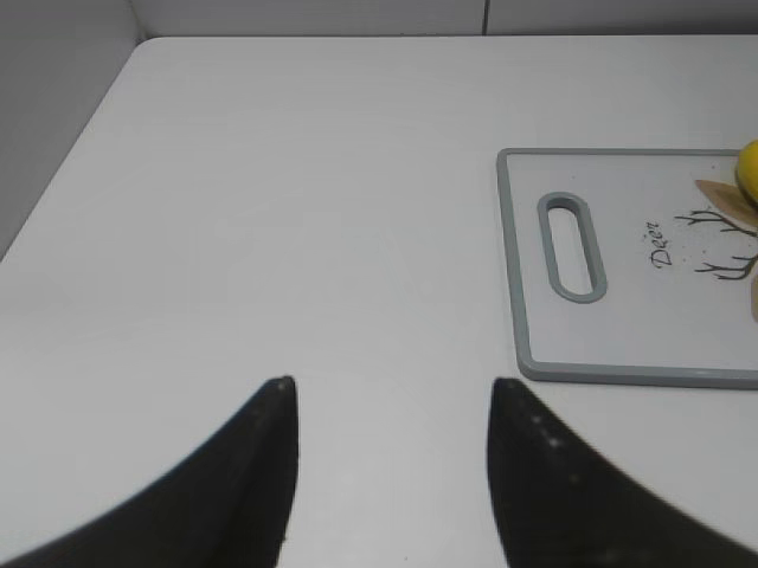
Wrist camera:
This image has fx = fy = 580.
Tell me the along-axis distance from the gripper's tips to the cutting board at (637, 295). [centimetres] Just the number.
27.7

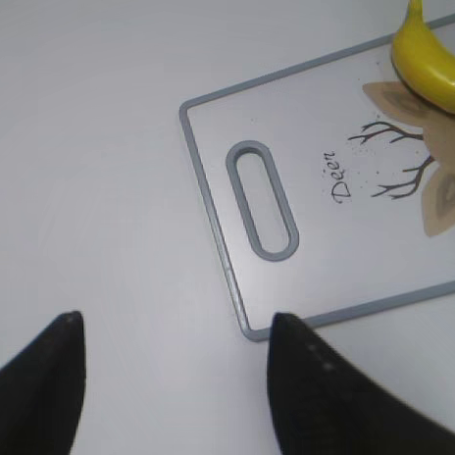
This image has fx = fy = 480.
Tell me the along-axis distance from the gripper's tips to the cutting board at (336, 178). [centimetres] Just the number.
28.9

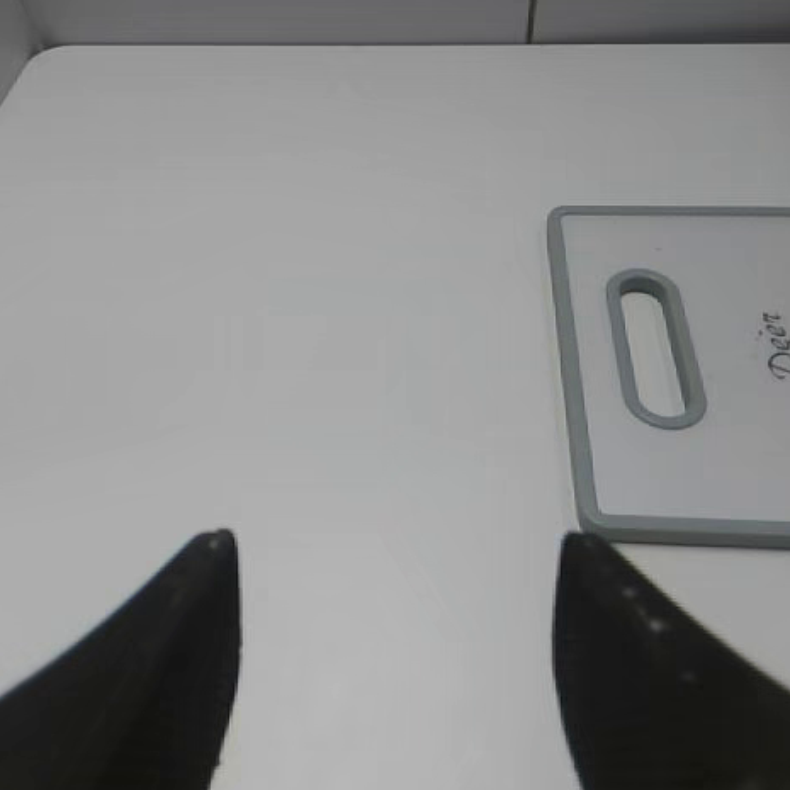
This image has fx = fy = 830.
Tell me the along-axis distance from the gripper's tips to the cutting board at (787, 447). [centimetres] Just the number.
25.9

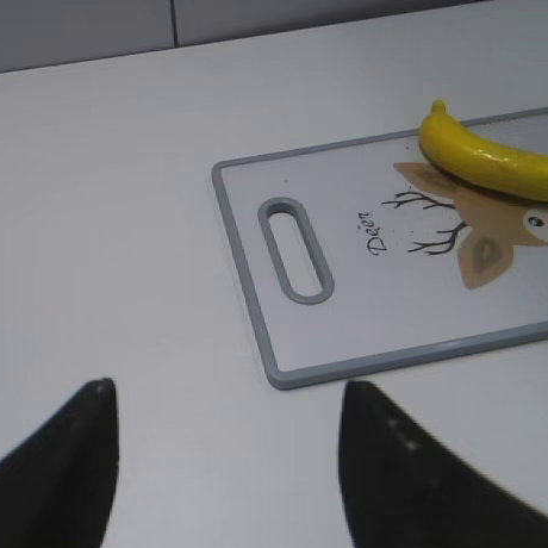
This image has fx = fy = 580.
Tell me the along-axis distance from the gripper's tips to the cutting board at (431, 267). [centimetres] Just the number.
31.6

